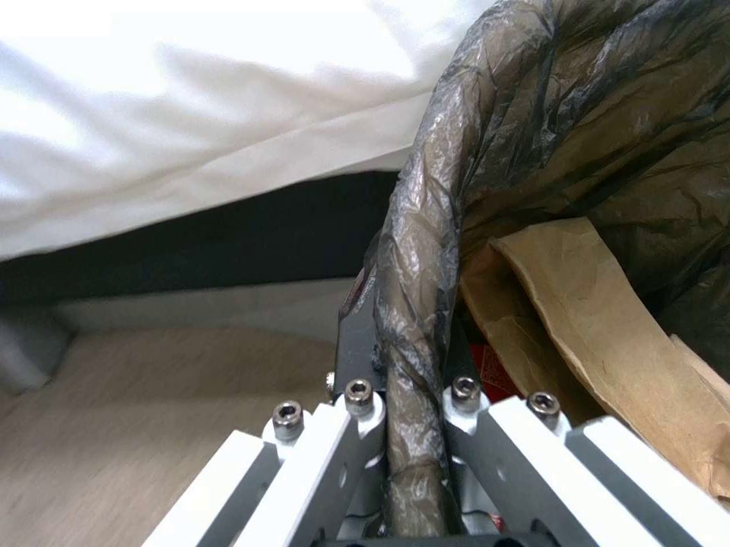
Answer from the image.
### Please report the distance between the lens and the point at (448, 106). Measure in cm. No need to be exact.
11 cm

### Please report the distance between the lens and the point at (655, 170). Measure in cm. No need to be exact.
19 cm

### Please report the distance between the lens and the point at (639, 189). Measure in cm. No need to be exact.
20 cm

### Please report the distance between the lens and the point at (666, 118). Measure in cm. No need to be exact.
17 cm

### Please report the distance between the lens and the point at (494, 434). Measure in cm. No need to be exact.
8 cm

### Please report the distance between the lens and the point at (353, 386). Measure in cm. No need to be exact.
10 cm

